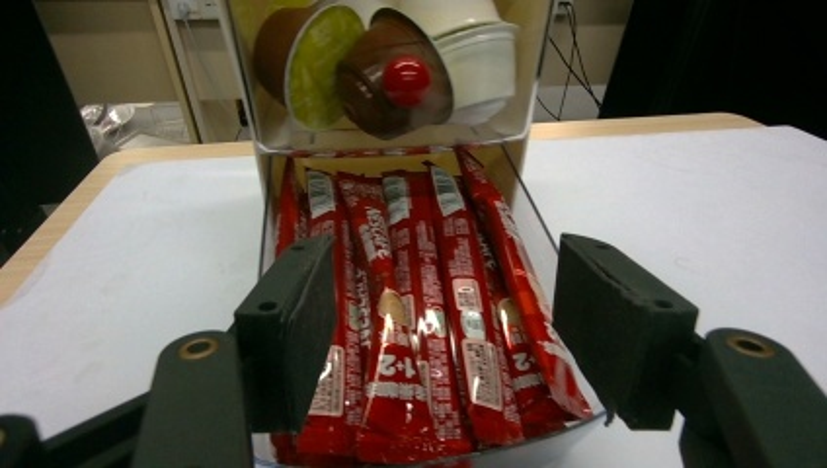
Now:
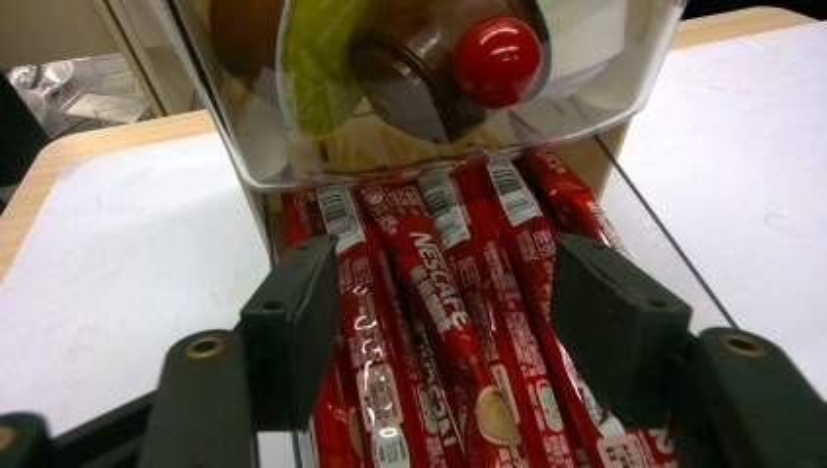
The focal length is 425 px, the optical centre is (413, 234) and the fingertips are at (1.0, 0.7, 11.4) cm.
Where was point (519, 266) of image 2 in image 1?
[440, 238]
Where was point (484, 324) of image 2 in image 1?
[406, 270]
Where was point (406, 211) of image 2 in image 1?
[367, 196]
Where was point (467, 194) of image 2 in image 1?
[414, 191]
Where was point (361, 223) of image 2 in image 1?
[335, 200]
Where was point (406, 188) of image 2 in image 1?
[372, 184]
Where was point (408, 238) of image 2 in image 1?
[363, 209]
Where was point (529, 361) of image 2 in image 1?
[431, 294]
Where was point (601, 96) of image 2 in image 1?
[501, 124]
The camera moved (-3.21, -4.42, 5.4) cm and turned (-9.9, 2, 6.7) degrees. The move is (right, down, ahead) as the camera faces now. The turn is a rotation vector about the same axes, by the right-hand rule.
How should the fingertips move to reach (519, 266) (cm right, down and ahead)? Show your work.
Match in image 1: (440, 238)
Lens distortion: small
Without the rotation = (440, 238) rotated by (9.9, -2, -6.7) degrees = (421, 162)
Shift in y = 162 − 266 = -104 px
Pixels from centre = 162 − 234 = -72 px
Depth = (focal length × move down − pixels from centre × move ahead) ÷ shift = (425 × (-4.42) − (-72) × 5.4) ÷ (-104) = (-1878.5 − (-388.8)) ÷ (-104) = -1489.7 ÷ (-104) = 14.3 cm
Right of the camera = (x − centre x) × depth ÷ focal length = (519 − 413) × 14.3 ÷ 425 = 3.6 cm
Down from the camera = (y − centre y) × depth ÷ focal length = (266 − 234) × 14.3 ÷ 425 = 1.1 cm
From the fingertips = (right, down, depth) − fingertips = (3.6, 1.1, 14.3) − (1.0, 0.7, 11.4) = (2.6, 0.4, 2.9) cm
Between the fingers? no
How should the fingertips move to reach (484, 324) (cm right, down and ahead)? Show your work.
Match in image 1: (406, 270)
Lens distortion: small
Without the rotation = (406, 270) rotated by (9.9, -2, -6.7) degrees = (391, 198)
Shift in y = 198 − 324 = -126 px
Pixels from centre = 198 − 234 = -36 px
Depth = (focal length × move down − pixels from centre × move ahead) ÷ shift = (425 × (-4.42) − (-36) × 5.4) ÷ (-126) = (-1878.5 − (-194.4)) ÷ (-126) = -1684.1 ÷ (-126) = 13.4 cm
Right of the camera = (x − centre x) × depth ÷ focal length = (484 − 413) × 13.4 ÷ 425 = 2.2 cm
Down from the camera = (y − centre y) × depth ÷ focal length = (324 − 234) × 13.4 ÷ 425 = 2.8 cm
From the fingertips = (right, down, depth) − fingertips = (2.2, 2.8, 13.4) − (1.0, 0.7, 11.4) = (1.2, 2.1, 2.0) cm
Between the fingers? no
